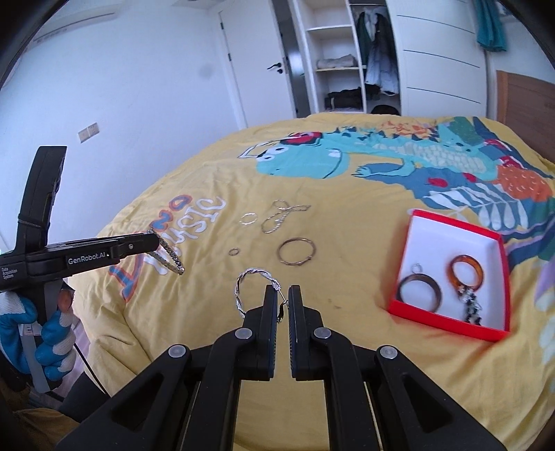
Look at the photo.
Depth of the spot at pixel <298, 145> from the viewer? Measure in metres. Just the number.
0.795
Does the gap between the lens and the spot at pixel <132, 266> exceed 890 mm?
No.
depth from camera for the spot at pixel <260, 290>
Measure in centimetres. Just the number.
33.2
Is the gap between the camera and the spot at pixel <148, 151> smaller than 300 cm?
Yes.
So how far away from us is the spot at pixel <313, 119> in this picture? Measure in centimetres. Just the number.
109.6
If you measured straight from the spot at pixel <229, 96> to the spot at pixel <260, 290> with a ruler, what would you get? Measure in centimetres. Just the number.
257.2
